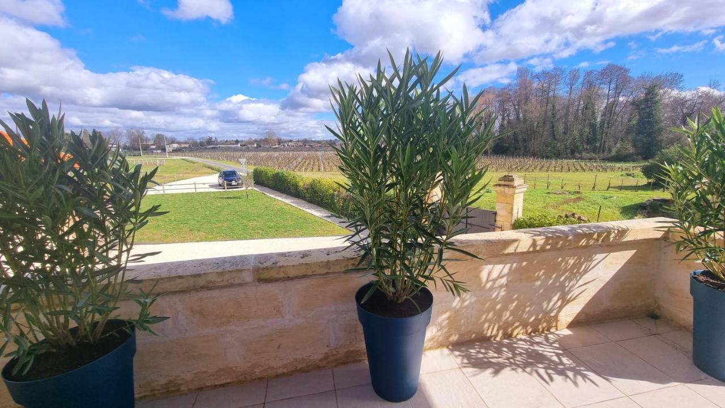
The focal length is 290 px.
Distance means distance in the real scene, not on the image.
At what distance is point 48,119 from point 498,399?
7.60 ft

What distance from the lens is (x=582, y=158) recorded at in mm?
29953

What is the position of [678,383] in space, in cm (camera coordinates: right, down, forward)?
(173, 98, 160)

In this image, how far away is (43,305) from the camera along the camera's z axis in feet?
3.84

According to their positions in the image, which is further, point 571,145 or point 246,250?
point 571,145

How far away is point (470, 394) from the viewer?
1.56 metres

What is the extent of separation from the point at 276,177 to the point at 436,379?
1739cm

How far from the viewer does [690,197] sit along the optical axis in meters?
1.73

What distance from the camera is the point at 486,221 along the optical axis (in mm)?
7062

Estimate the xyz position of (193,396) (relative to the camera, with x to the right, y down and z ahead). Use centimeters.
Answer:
(-91, 104, 158)

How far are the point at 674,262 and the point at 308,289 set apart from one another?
8.42ft

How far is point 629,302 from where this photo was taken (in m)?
2.18

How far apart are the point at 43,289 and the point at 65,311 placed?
0.44ft

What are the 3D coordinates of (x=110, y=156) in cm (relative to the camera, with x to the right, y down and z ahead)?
(-103, -19, 119)

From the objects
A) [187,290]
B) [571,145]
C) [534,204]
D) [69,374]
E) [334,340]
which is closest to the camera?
[69,374]

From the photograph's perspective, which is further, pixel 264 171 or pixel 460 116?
pixel 264 171

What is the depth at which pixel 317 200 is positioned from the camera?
13.3 metres

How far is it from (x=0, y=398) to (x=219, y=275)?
1117 millimetres

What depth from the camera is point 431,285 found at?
1.78 m

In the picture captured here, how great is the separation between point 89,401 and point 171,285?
1.60ft

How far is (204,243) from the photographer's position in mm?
7961

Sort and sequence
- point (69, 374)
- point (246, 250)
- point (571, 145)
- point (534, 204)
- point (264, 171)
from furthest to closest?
point (571, 145)
point (264, 171)
point (534, 204)
point (246, 250)
point (69, 374)

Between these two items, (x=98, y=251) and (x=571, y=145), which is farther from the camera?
(x=571, y=145)
